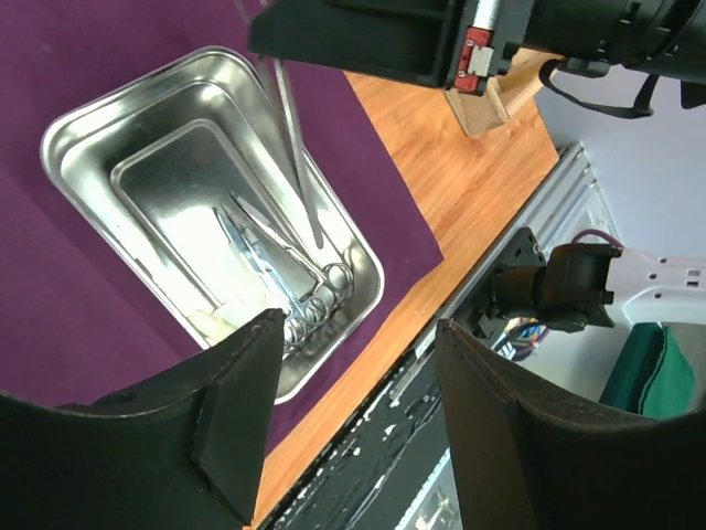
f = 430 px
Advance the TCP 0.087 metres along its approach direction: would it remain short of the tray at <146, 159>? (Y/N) Y
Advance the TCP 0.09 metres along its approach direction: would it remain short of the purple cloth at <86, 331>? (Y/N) N
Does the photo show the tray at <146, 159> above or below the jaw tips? In the photo, the tray at <146, 159> is above the jaw tips.
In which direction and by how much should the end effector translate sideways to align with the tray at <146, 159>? About 0.162 metres to the left.
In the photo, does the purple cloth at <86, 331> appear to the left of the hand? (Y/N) Y
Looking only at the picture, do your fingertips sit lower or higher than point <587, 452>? In the picture, the fingertips appear higher than point <587, 452>.
